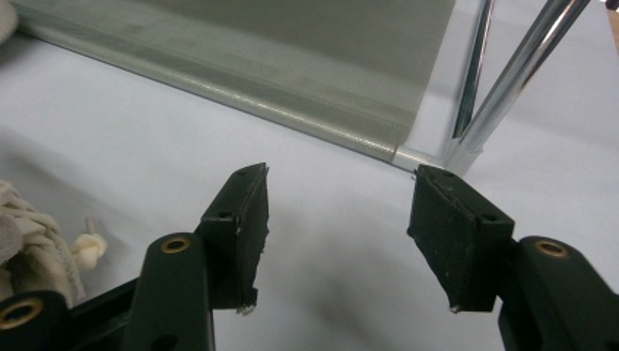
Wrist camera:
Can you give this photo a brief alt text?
Black gripper jaws near a fabric-like panel and metal rods

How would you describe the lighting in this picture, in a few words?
Fairly even indoor light with soft shadows

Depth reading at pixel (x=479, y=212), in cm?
About 7.2 centimetres

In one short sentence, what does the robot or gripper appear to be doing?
The open gripper seems to be approaching a grey-green sheet with a metal frame on a white surface.

